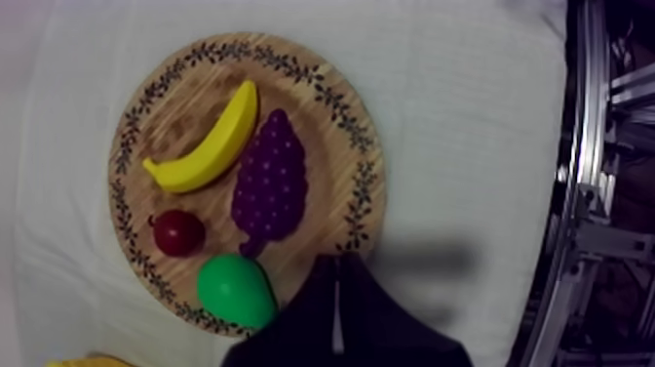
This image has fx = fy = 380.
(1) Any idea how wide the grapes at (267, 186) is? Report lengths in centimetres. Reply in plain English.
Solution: The real-world width of the grapes at (267, 186) is close to 6.7 centimetres.
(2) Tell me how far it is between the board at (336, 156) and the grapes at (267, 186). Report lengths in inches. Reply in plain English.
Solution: Measured in 3D, the distance from the board at (336, 156) to the grapes at (267, 186) is 3.0 inches.
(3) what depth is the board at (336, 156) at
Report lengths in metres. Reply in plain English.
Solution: In this image, the depth of the board at (336, 156) is roughly 0.362 metres.
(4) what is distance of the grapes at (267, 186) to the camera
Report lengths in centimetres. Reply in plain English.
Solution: The estimated depth of the grapes at (267, 186) from the camera is 32.9 centimetres.
